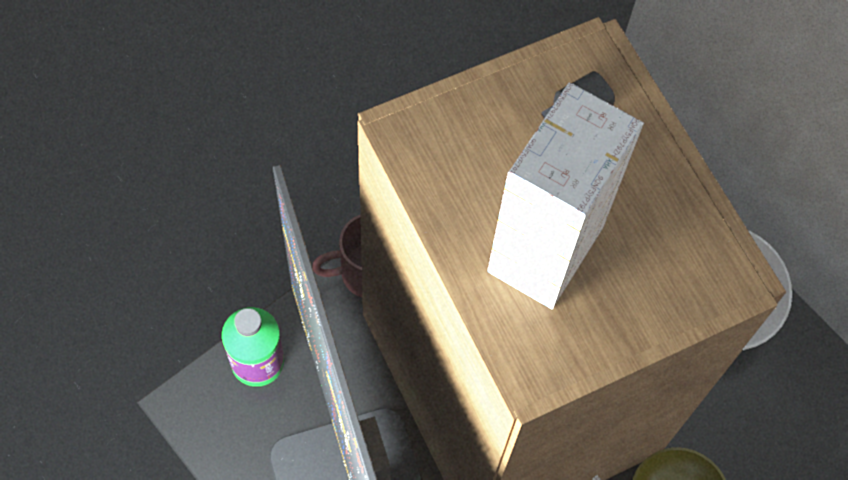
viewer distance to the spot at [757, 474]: 1.60 meters
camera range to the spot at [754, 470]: 1.61 meters
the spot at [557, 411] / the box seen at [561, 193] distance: 0.23 meters
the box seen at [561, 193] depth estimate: 0.96 meters
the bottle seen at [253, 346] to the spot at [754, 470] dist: 0.63 meters
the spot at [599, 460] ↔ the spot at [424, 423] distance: 0.22 meters
